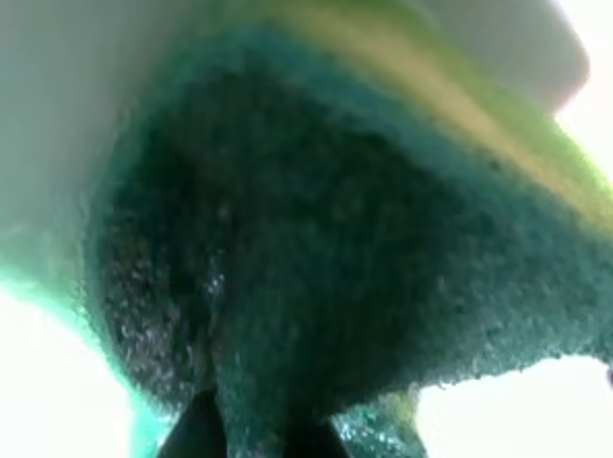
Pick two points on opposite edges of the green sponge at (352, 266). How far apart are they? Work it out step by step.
Physical size ≈ 6.8 cm
Edges: (180, 408), (541, 113)
Size in pixels = sqrt((541 - 180)^2 + (408 - 113)^2) = 466 px
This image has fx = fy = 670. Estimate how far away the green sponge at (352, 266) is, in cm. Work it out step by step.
Depth = focal length * physical size / size in pixels = 670 * 6.8 / 466 = 9.8 cm
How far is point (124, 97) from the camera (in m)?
0.086
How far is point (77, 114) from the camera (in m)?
0.085
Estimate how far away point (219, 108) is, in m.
0.086
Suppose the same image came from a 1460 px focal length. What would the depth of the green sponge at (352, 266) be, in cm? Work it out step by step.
Depth = focal length * physical size / size in pixels = 1460 * 6.8 / 466 = 21.3 cm
